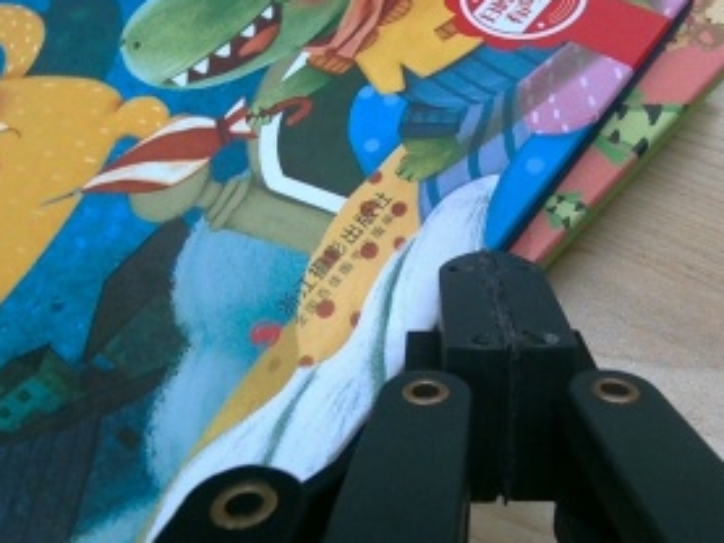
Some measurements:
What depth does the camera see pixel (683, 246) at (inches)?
Maybe 4.9 inches.

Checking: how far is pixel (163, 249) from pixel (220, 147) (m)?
They're about 0.025 meters apart.

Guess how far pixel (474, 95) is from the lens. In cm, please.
Roughly 10.8 centimeters.

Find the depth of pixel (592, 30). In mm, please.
Estimated at 116 millimeters.

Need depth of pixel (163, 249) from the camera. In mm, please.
The depth is 108 millimeters.

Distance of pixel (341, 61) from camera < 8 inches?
yes

